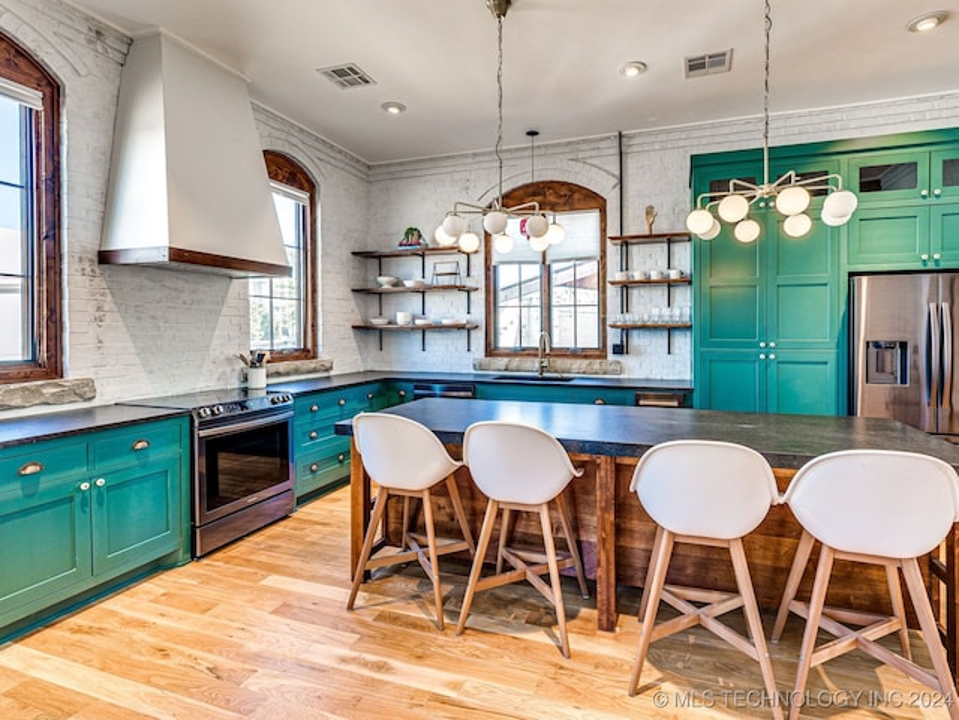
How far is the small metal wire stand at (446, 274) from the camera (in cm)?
571.1
